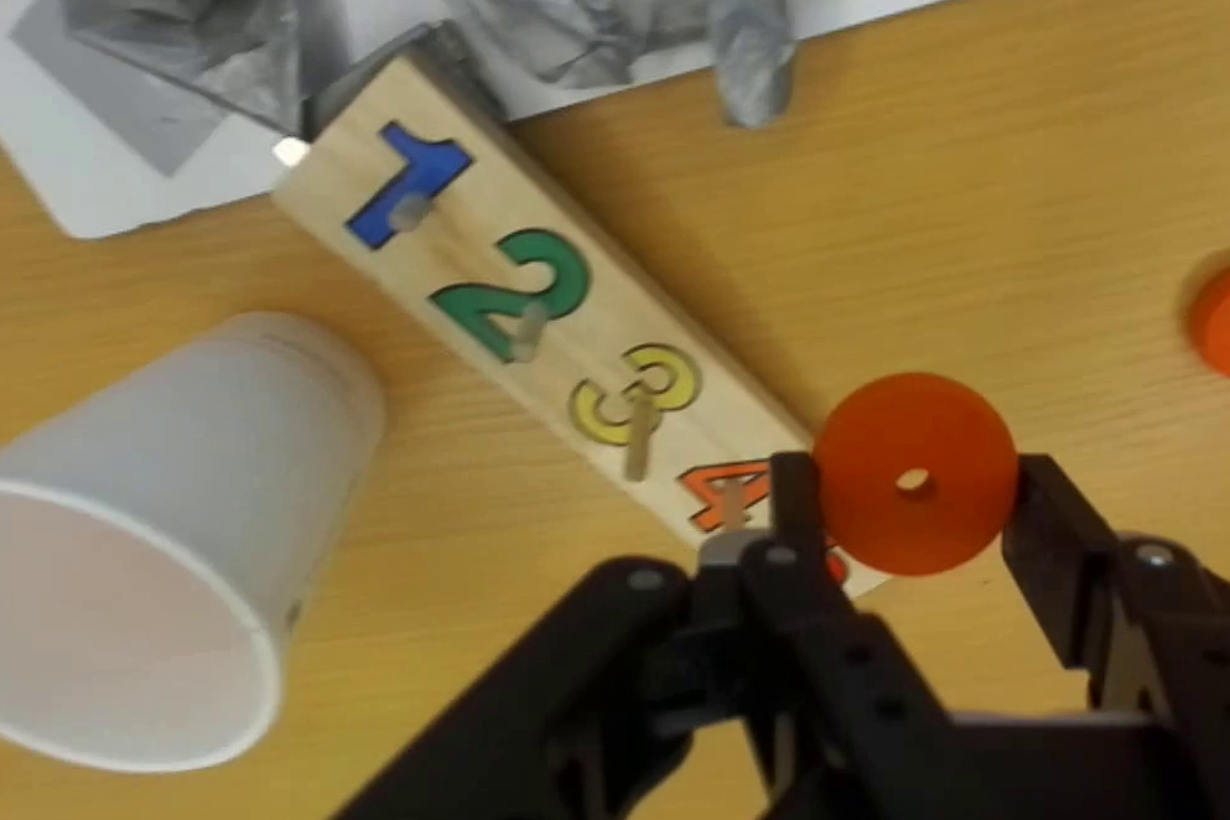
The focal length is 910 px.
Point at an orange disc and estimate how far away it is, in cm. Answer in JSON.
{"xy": [925, 420], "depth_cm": 15.6}
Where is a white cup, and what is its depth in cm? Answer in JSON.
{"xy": [224, 444], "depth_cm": 21.8}
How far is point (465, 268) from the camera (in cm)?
24.2
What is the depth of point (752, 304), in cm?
26.8
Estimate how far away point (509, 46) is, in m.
0.22
